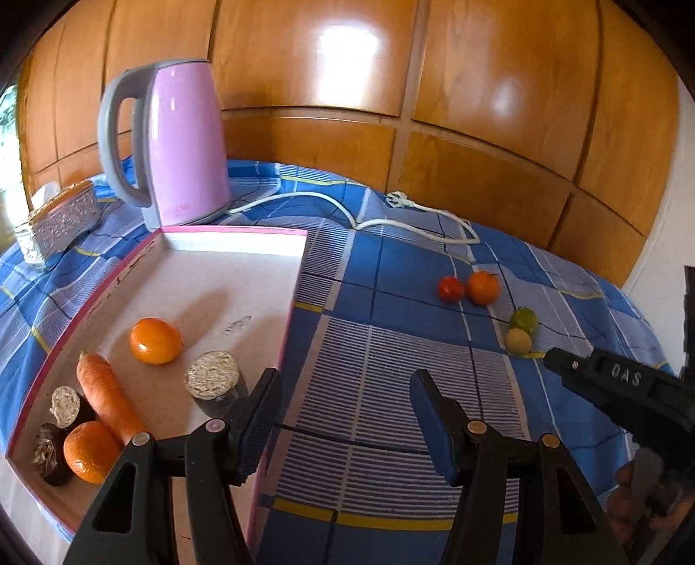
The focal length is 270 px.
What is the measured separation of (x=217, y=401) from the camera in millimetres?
123

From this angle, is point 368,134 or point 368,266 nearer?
point 368,266

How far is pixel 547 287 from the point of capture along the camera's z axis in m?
0.328

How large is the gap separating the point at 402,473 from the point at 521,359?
16.9 centimetres

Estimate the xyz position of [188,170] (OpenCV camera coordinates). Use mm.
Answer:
(-198, -168, 264)

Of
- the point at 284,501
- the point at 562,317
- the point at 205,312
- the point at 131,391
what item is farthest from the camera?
the point at 562,317

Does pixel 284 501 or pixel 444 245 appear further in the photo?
pixel 444 245

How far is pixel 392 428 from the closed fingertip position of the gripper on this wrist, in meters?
0.058

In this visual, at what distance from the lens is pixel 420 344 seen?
0.705 feet

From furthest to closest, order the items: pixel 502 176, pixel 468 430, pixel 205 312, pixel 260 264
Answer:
pixel 502 176
pixel 260 264
pixel 205 312
pixel 468 430

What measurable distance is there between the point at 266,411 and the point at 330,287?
177 millimetres

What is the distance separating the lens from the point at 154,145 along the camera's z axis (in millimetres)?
216

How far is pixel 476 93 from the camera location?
31.2 cm

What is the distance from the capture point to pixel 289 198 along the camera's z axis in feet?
1.332

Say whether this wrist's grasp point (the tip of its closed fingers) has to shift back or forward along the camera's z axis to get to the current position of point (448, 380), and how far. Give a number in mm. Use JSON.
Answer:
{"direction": "forward", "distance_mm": 60}

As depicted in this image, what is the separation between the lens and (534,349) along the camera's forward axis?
226mm

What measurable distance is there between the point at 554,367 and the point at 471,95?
443 mm

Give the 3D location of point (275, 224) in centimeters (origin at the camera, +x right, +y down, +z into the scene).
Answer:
(-9.2, -10.4, 33.1)

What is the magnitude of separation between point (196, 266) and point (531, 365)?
1.158 feet

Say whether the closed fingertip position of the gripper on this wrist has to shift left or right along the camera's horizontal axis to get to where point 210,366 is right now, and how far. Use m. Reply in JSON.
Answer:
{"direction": "left", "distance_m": 0.077}

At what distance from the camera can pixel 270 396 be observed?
0.091m

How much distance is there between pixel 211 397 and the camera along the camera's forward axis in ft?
0.396

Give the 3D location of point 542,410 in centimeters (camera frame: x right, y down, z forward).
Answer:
(17.0, 9.2, 17.0)

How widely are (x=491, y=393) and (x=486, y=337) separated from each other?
6.7 cm

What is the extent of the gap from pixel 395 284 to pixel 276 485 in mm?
216

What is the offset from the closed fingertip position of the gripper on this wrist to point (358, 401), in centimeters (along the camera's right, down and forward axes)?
(0.9, 2.9, 3.6)

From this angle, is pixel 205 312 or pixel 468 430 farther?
pixel 205 312
